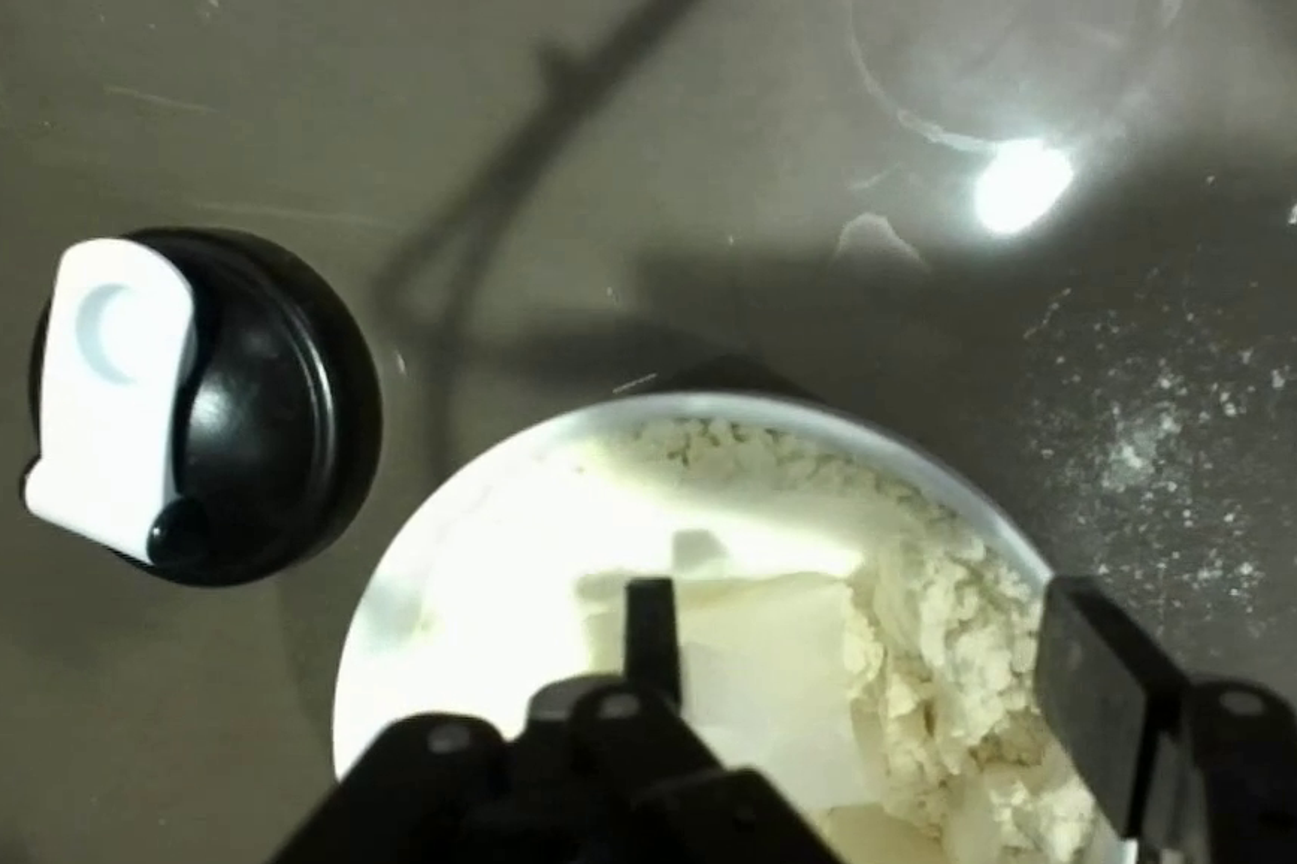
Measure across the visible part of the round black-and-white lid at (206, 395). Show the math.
Real size ≈ 9.1 cm
Edges: (190, 585), (220, 232)
Size in the image = √((220 - 190)² + (585 - 232)²) = 354 px
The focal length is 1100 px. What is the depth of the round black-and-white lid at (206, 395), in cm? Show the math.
Distance from the camera = focal length · real size / size in the image = 1100 · 9.1 / 354 = 28.3 cm
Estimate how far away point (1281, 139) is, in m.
0.230
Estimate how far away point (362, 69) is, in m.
0.272
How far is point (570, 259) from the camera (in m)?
0.271
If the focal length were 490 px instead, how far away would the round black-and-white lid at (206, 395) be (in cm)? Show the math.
Distance from the camera = focal length · real size / size in the image = 490 · 9.1 / 354 = 12.6 cm
